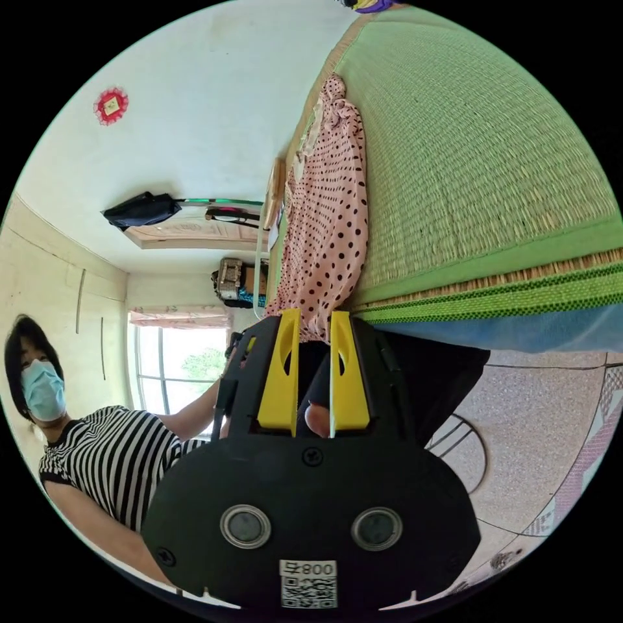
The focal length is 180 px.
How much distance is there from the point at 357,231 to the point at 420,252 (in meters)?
0.084

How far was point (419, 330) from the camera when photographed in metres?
0.137

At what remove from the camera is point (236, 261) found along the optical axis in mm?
2261

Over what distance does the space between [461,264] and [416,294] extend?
0.137ft

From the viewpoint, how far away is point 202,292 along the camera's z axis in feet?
8.848

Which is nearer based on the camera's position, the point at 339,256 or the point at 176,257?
the point at 339,256

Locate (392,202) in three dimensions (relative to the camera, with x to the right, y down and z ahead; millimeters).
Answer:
(74, -106, 143)

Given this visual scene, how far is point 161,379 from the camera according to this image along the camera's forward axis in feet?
8.301

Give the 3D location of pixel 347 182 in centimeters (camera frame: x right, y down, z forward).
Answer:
(4.2, -17.1, 19.5)

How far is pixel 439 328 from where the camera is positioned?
0.377 feet

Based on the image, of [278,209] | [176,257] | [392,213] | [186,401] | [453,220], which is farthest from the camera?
[186,401]

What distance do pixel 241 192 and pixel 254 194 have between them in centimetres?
10.1

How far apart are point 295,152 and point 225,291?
200.2 cm

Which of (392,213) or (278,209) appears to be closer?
(392,213)

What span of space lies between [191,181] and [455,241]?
5.097ft

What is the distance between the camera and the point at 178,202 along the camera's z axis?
1054mm

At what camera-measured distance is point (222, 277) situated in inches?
86.80

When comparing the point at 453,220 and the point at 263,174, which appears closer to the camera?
the point at 453,220

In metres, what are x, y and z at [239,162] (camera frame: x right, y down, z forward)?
(-0.468, -0.960, 0.842)

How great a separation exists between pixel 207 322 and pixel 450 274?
315.2 cm

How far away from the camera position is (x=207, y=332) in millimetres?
2796

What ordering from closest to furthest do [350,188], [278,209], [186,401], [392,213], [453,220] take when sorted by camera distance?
[453,220], [392,213], [350,188], [278,209], [186,401]

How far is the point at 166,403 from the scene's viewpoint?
2.531m
